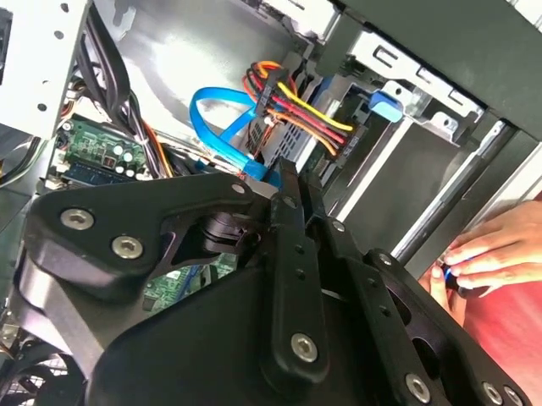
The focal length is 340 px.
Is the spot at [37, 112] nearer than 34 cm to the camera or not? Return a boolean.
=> true
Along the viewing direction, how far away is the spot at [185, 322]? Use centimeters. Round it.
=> about 7 cm
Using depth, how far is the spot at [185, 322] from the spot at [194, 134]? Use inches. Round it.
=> about 11 in
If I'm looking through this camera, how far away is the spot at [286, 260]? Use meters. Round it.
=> about 0.09 m
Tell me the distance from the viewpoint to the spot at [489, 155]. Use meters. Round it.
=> about 0.18 m
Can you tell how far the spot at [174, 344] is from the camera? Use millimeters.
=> about 62 mm
